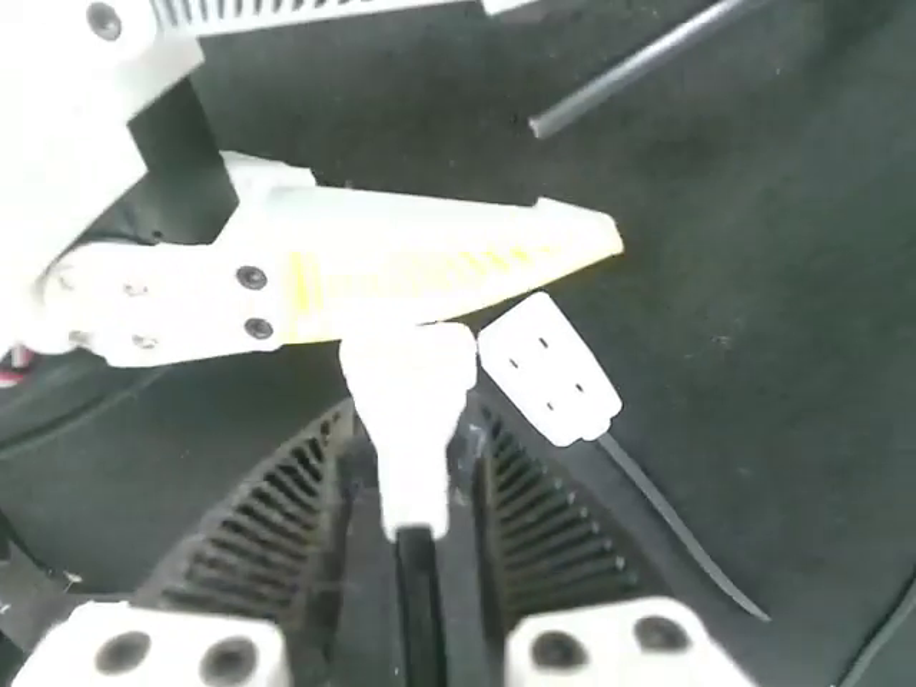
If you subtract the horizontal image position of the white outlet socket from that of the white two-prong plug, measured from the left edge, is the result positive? no
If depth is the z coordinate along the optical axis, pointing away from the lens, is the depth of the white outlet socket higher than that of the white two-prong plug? yes
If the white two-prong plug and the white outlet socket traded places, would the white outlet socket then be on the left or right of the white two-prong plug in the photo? left
